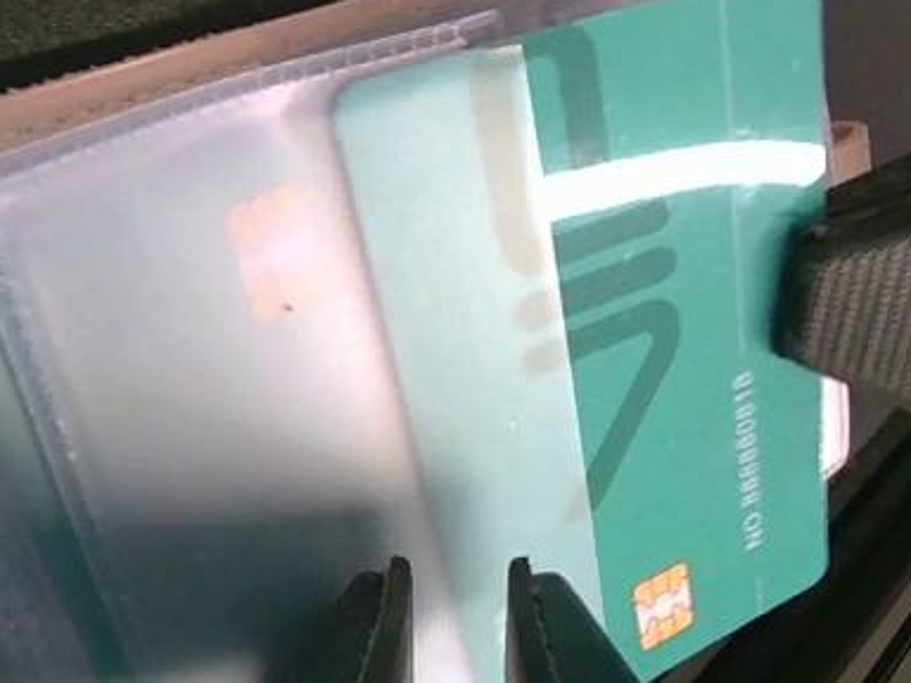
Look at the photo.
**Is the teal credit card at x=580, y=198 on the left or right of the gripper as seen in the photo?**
Right.

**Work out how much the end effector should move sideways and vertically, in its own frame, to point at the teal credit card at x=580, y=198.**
0.012m to the right, then 0.039m up.

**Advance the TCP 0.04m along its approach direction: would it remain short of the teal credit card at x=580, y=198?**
No.

